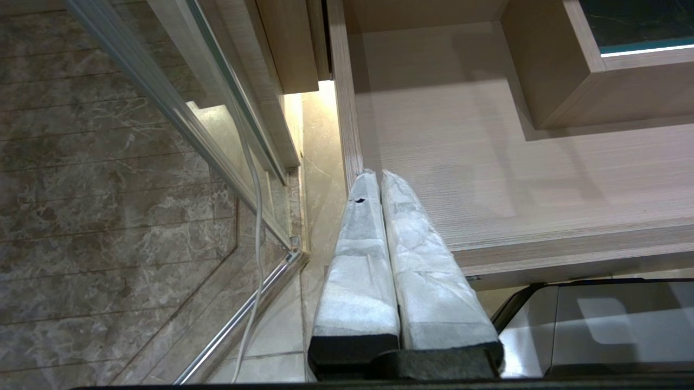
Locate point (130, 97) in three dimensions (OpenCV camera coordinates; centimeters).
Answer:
(-48.0, -23.1, 77.5)

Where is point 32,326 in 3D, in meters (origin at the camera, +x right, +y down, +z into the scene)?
(-0.559, 0.224, 0.620)

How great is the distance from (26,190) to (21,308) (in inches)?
9.57

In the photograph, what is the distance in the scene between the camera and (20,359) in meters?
0.602

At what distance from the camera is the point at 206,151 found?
287 mm

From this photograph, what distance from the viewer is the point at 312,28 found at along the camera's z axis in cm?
46.1

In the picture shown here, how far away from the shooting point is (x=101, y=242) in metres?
0.671

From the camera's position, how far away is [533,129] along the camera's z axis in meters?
0.475

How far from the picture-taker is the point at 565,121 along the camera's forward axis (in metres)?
0.459

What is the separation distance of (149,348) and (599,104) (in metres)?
0.777

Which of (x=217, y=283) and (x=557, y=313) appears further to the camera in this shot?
(x=217, y=283)

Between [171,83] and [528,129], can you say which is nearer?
[171,83]

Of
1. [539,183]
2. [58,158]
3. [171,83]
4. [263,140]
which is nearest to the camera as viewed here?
[171,83]

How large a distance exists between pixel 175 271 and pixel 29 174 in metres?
0.404

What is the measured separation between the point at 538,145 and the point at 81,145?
88.2cm

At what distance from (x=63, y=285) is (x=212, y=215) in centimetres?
29.4

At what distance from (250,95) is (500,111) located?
344 millimetres

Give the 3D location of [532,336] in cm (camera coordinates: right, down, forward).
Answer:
(21.7, 15.8, 40.1)

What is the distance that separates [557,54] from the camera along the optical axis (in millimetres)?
406

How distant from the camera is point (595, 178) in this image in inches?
17.77

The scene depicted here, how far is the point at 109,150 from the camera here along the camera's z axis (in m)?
0.746

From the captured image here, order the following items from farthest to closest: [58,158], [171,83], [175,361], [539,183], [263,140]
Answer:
1. [58,158]
2. [175,361]
3. [263,140]
4. [539,183]
5. [171,83]

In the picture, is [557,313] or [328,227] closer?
[557,313]
